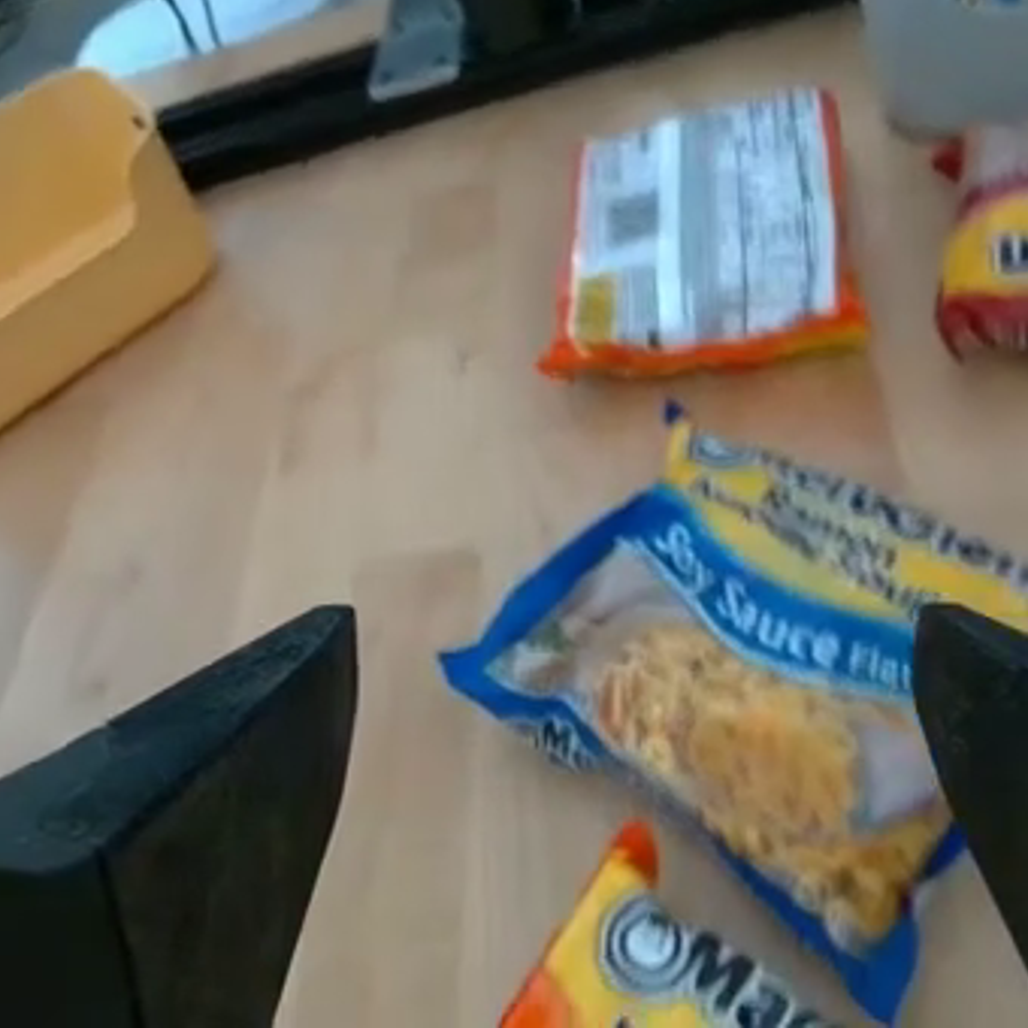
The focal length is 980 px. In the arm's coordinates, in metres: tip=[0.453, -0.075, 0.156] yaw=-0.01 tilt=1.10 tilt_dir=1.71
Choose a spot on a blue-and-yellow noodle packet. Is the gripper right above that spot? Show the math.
Blue-and-yellow noodle packet: pixel (775, 690)
Where the gripper would land: (790, 985)
Offset right in the picture ~ 0.007 m
Offset up in the picture ~ 0.055 m
Picture right, in the arm's axes = (cos(yaw), sin(yaw)) = (cos(-0.01), sin(-0.01)) = (1.000, -0.010)
Picture up, in the arm's axes = (-sin(yaw), cos(yaw)) = (0.010, 1.000)
Move = offset right * picture right + offset up * picture up = 0.007 * (1.000, -0.010) + 0.055 * (0.010, 1.000) = (0.008, 0.055) m
New position = tip + move = (0.453, -0.075) + (0.008, 0.055) = (0.461, -0.020) m
Distance to move = sqrt(0.008**2 + 0.055**2) = 0.056 m
Lined up (within 0.02 m)? 0.056 >= 0.02, so no
